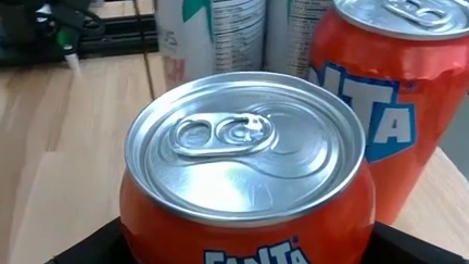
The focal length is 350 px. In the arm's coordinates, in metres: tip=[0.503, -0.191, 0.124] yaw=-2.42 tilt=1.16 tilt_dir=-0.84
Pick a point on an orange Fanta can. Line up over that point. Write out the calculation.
Orange Fanta can: pixel (245, 212)
Going straight down, the gripper lands at: (254, 228)
Error right in the picture ≈ -0.006 m
Error up in the picture ≈ -0.023 m (measured parallel to the ground, though from here the point appears above the landing spot)
Picture right, in the arm's axes = (cos(yaw), sin(yaw)) = (cos(-2.42), sin(-2.42)) = (-0.751, -0.661)
Picture up, in the arm's axes = (-sin(yaw), cos(yaw)) = (0.661, -0.751)
Move = error right × picture right + error up × picture up = -0.006 × (-0.751, -0.661) + (-0.023) × (0.661, -0.751) = (-0.011, 0.021) m
New position = tip + move = (0.503, -0.191) + (-0.011, 0.021) = (0.492, -0.170) m
Length of the move = √((-0.011)² + 0.021²) = 0.024 m
Lined up already (within 0.02 m)? 0.024 ≥ 0.02, so no
